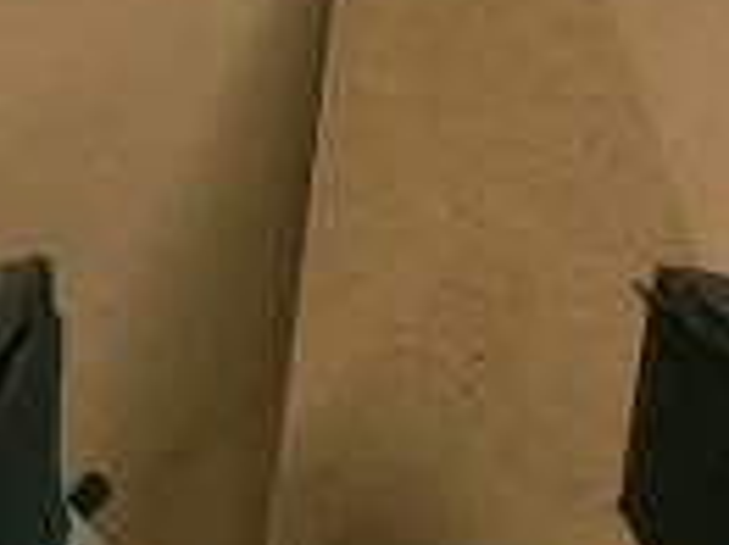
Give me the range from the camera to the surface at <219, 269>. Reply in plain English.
From the lens, the surface at <219, 269> is about 19.2 centimeters away.
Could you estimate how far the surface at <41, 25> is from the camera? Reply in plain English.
Looking through the camera, the surface at <41, 25> is about 20.4 centimeters away.
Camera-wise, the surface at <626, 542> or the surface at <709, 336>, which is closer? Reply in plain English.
Looking at the surface at <626, 542> and the surface at <709, 336>, the camera sits closer to the surface at <709, 336>.
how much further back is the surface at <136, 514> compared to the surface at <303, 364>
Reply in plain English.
Taking the surface at <303, 364> as the reference, the surface at <136, 514> is farther away by 2.8 centimeters.
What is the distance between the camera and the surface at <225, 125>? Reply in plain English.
From where the picture was taken, the surface at <225, 125> is about 20.4 centimeters away.
